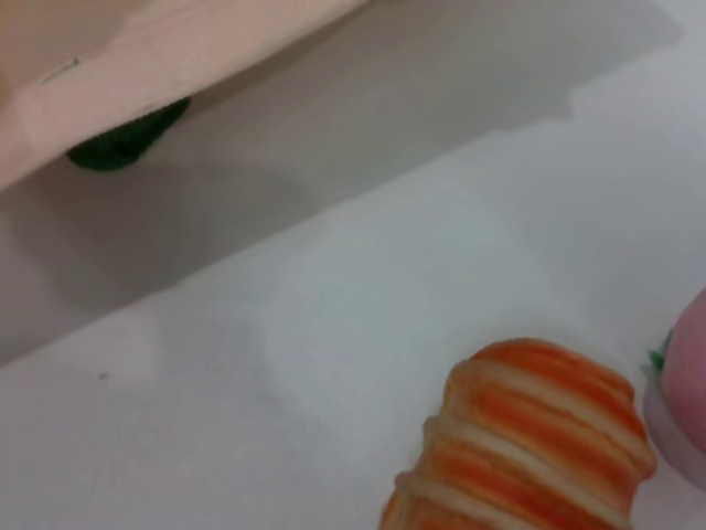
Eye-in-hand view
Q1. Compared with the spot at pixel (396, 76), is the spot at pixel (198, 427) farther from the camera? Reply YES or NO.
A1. NO

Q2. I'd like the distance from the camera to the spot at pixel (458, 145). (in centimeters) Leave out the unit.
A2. 21.9

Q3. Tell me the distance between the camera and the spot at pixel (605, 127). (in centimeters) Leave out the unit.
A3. 22.1

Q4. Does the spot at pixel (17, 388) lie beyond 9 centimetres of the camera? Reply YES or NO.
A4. YES

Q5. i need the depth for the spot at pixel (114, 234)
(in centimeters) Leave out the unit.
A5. 20.8

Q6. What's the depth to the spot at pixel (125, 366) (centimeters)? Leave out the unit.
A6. 19.6

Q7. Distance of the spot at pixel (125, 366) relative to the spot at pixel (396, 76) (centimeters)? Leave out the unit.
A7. 12.6

